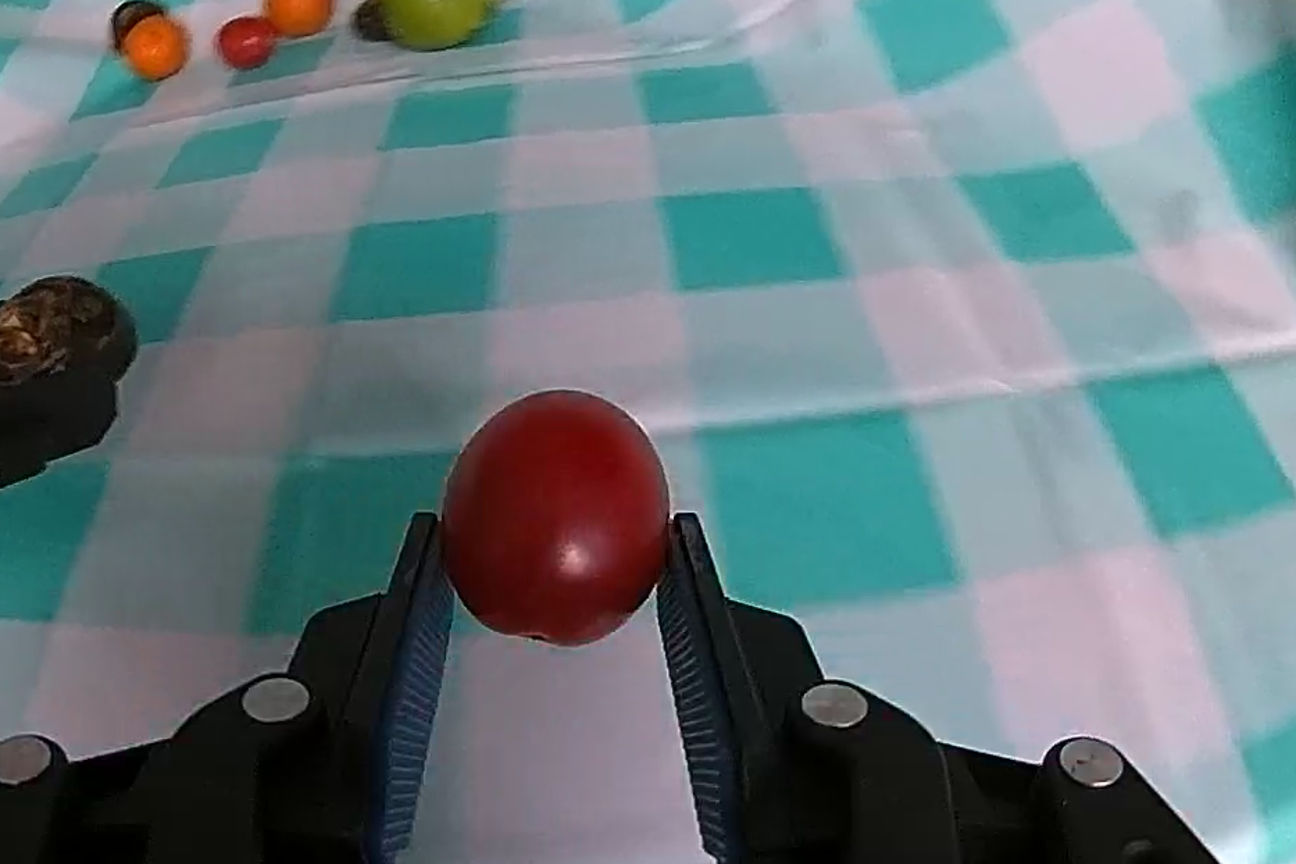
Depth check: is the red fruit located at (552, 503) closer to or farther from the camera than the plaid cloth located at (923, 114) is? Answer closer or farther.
closer

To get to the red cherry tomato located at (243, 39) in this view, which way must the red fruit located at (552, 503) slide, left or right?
left

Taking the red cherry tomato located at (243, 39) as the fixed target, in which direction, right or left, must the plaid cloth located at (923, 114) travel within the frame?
left

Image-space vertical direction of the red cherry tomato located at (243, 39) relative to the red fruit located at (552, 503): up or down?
up

